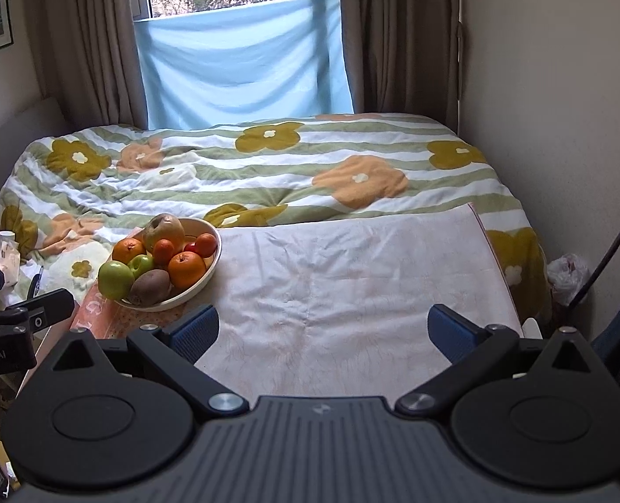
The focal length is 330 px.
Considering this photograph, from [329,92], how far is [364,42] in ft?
1.19

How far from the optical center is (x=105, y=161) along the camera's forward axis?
1.21 meters

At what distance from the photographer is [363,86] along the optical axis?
1.45 m

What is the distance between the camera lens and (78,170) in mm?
1078

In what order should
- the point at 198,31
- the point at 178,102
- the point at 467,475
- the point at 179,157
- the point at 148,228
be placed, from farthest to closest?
the point at 178,102, the point at 198,31, the point at 179,157, the point at 148,228, the point at 467,475

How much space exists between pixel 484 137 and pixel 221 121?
1.33m

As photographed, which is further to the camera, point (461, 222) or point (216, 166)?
point (216, 166)

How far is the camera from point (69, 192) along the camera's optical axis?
101.7 cm

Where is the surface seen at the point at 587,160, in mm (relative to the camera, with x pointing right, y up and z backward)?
(757, 236, -625)

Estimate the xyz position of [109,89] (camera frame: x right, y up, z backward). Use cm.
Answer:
(-105.7, 82.6, -131.3)

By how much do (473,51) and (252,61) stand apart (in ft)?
3.53

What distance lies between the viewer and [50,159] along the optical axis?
101.2 centimetres

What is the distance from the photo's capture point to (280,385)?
344 mm

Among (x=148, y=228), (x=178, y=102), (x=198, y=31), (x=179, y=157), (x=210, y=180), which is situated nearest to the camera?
(x=148, y=228)

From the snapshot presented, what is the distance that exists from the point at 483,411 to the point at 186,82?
185.4 cm

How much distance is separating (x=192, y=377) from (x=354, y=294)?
37.6cm

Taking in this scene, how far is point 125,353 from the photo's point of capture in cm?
8.0

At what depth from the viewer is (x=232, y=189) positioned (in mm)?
1014

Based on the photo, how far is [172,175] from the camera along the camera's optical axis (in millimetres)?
1101

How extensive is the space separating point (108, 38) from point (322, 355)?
174.5cm

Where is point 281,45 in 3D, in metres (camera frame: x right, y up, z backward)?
(-0.154, 1.030, -1.403)
